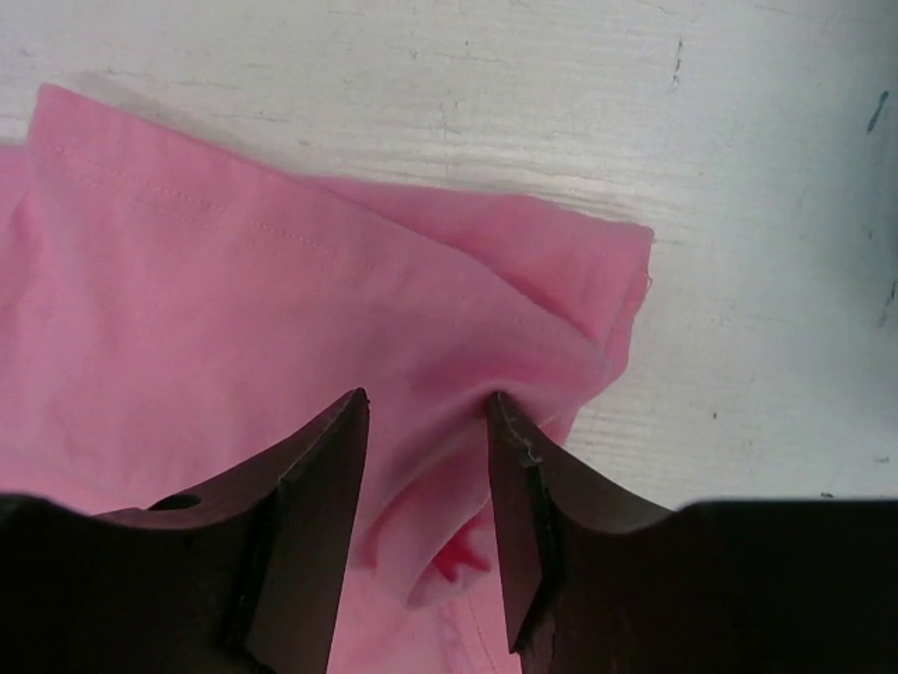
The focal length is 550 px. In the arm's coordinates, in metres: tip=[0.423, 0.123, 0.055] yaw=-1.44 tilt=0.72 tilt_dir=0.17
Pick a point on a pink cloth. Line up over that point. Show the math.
Pink cloth: at (198, 294)
Going straight down, the gripper lands at: (432, 386)
Gap right in the picture ≈ -0.076 m
Gap up in the picture ≈ 0.028 m
Picture right, in the arm's axes = (cos(yaw), sin(yaw)) = (cos(-1.44), sin(-1.44)) = (0.130, -0.991)
Picture up, in the arm's axes = (-sin(yaw), cos(yaw)) = (0.991, 0.130)
Move = gap right × picture right + gap up × picture up = -0.076 × (0.130, -0.991) + 0.028 × (0.991, 0.130) = (0.018, 0.079) m
Goal = tip + move = (0.423, 0.123) + (0.018, 0.079) = (0.441, 0.202) m
Length of the move = √(0.018² + 0.079²) = 0.081 m
Already lined up (within 0.02 m)? 0.081 ≥ 0.02, so no
